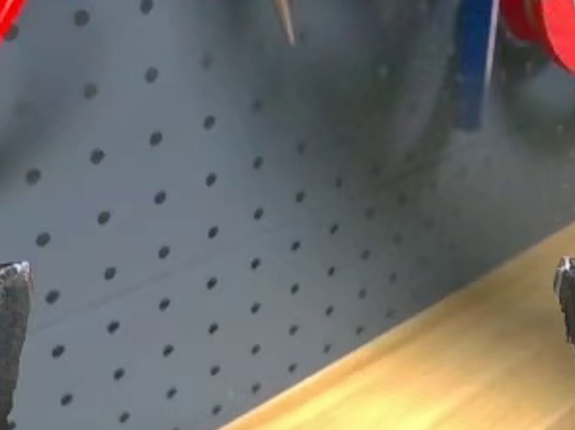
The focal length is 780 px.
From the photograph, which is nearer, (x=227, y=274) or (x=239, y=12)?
(x=239, y=12)

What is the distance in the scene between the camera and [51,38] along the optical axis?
0.24 metres

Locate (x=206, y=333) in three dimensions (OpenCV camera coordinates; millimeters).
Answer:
(-37, 54, 347)

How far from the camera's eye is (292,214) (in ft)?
1.15

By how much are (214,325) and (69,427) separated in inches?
3.05

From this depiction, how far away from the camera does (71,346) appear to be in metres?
0.30

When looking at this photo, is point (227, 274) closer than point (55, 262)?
No

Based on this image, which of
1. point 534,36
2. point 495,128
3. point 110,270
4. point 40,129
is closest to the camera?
point 40,129

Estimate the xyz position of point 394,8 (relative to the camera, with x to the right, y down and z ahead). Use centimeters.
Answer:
(4.5, -8.9, 33.7)

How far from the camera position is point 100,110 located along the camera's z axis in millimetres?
266

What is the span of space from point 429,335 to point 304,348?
8.1 cm

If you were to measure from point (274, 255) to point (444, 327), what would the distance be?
135mm

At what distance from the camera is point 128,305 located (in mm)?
312

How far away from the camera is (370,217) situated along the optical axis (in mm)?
391

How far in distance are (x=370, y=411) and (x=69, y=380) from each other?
15.3 centimetres

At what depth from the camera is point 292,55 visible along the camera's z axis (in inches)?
12.10

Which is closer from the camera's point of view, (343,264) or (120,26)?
(120,26)

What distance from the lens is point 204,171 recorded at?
0.31 m

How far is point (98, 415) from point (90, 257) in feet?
0.25

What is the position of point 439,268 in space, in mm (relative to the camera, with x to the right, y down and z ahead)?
(86, 31, 449)

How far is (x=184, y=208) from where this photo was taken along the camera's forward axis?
0.31 metres

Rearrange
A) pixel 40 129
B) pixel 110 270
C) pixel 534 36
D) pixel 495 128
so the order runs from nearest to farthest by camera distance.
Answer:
pixel 40 129, pixel 110 270, pixel 534 36, pixel 495 128

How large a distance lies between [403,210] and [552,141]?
0.14 meters
